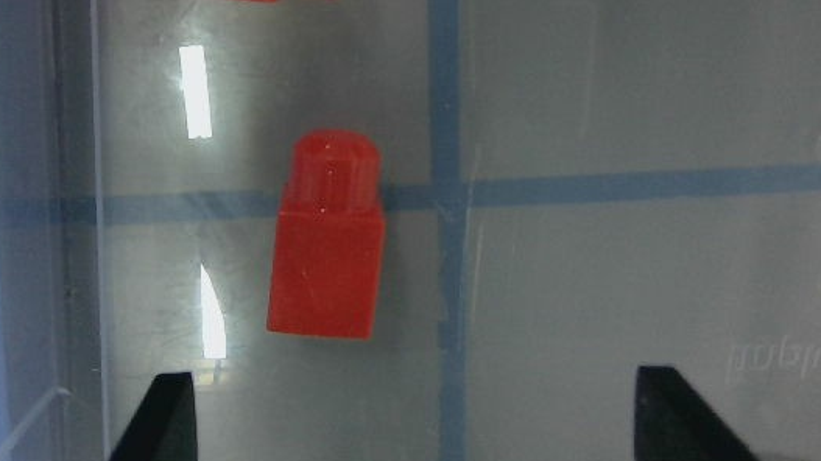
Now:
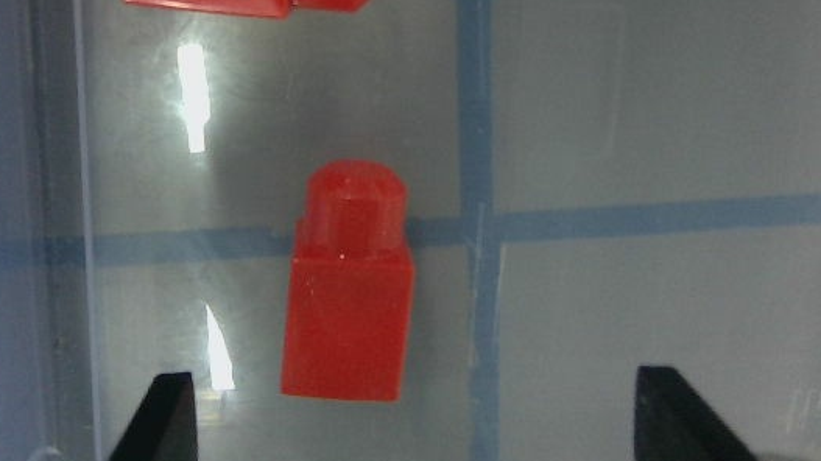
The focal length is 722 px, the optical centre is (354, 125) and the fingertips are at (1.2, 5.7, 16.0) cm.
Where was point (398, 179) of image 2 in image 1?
[373, 145]
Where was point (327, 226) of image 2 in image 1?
[310, 184]
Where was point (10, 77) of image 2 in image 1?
[33, 54]
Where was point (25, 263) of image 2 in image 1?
[43, 221]
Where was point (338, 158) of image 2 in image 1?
[321, 127]
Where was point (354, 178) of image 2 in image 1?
[334, 143]
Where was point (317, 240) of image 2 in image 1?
[300, 197]
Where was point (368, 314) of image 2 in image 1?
[344, 261]
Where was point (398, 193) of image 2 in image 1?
[372, 156]
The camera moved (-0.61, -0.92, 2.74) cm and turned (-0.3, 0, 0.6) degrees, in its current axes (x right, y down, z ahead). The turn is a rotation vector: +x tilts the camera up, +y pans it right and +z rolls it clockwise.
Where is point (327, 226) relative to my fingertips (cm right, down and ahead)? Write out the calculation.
Match in image 1: (310, 184)
Lens distortion: small
Without the rotation = (310, 184) rotated by (0.3, 0, -0.6) degrees = (311, 181)
Parallax in y = 181 - 226 = -45 px
Pixels from centre = 181 - 125 = 56 px
Depth = (focal length * move down - pixels from centre * move ahead) / parallax = (722 * (-0.92) - 56 * 2.74) / (-45) = (-664.24 - 153.44) / (-45) = -817.68 / (-45) = 18.2 cm
Right of the camera = (x - centre x) * depth / focal length = (327 - 354) * 18.2 / 722 = -0.7 cm
Down from the camera = (y - centre y) * depth / focal length = (226 - 125) * 18.2 / 722 = 2.5 cm
Offset = (right, down, depth) - fingertips = (-0.7, 2.5, 18.2) - (1.2, 5.7, 16.0) = (-1.9, -3.2, 2.2) cm
Is that point where the fingertips would close? no
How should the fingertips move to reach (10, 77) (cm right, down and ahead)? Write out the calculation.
Match in image 1: (33, 54)
Lens distortion: small
Without the rotation = (33, 54) rotated by (0.3, 0, -0.6) degrees = (32, 54)
Parallax in y = 54 - 77 = -23 px
Pixels from centre = 54 - 125 = -71 px
Depth = (focal length * move down - pixels from centre * move ahead) / parallax = (722 * (-0.92) - (-71) * 2.74) / (-23) = (-664.24 - (-194.54)) / (-23) = -469.7 / (-23) = 20.4 cm
Right of the camera = (x - centre x) * depth / focal length = (10 - 354) * 20.4 / 722 = -9.7 cm
Down from the camera = (y - centre y) * depth / focal length = (77 - 125) * 20.4 / 722 = -1.4 cm
Offset = (right, down, depth) - fingertips = (-9.7, -1.4, 20.4) - (1.2, 5.7, 16.0) = (-10.9, -7.1, 4.4) cm
Is that point where the fingertips would close? no
